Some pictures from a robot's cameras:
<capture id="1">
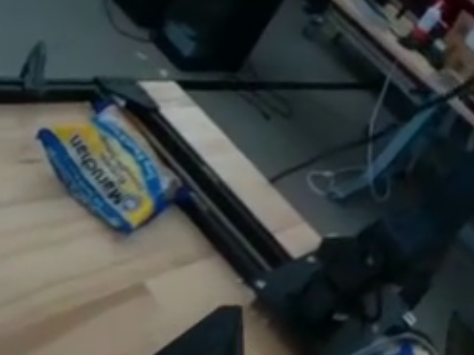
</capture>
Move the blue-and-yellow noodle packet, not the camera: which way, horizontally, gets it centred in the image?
Right
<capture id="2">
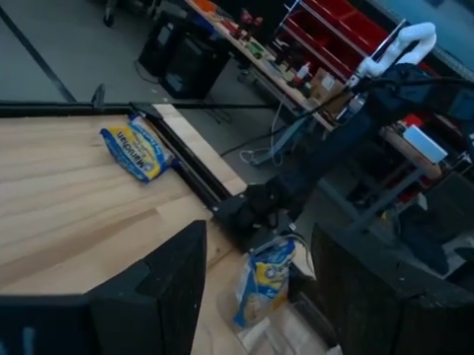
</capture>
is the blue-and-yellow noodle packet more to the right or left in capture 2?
Left
